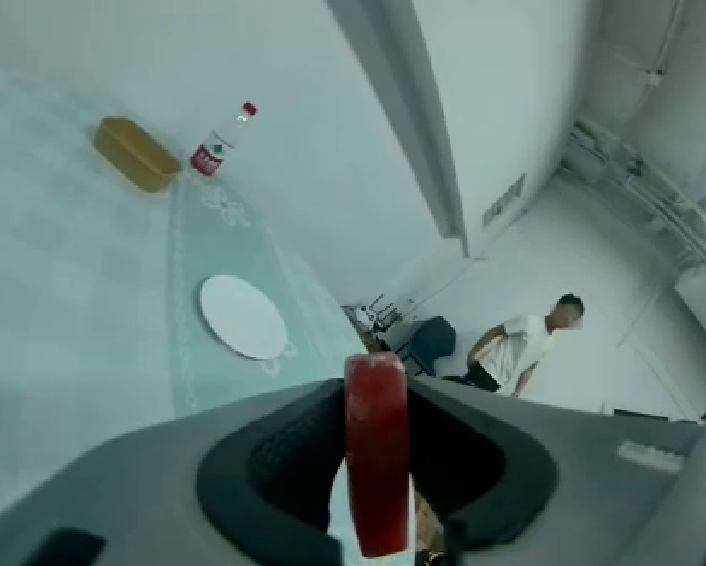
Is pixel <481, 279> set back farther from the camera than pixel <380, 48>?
Yes
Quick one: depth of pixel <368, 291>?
2.26m
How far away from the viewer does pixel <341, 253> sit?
1.57m
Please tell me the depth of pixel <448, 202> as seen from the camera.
1.87m
